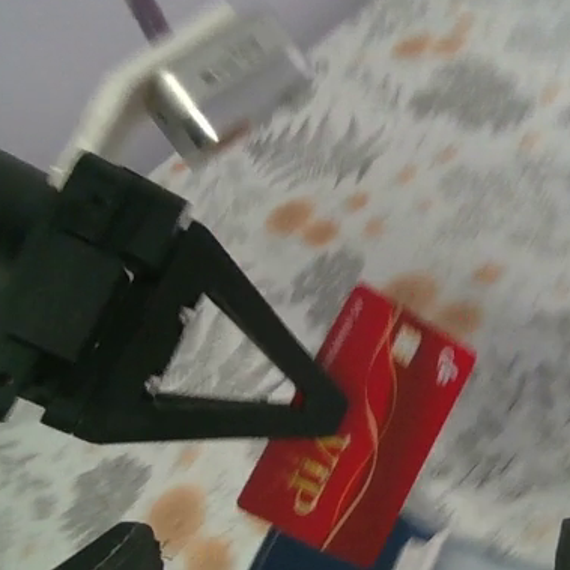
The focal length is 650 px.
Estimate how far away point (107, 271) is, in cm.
15.0
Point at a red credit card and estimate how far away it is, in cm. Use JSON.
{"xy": [330, 485], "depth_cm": 21.4}
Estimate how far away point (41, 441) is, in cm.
45.0
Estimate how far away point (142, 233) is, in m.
0.157
